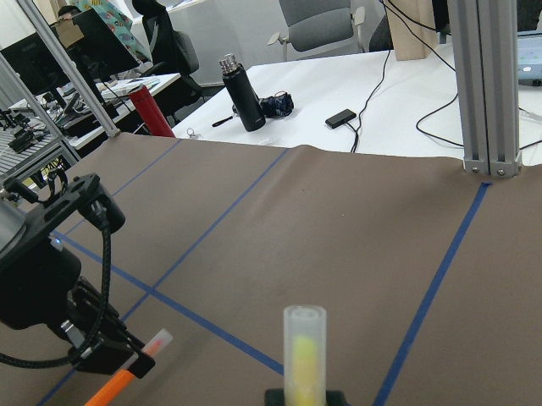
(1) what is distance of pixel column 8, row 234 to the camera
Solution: 0.30 m.
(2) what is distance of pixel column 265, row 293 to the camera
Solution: 0.54 m.
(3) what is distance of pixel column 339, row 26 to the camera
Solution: 2.36 m.
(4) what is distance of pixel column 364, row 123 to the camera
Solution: 1.00 m.
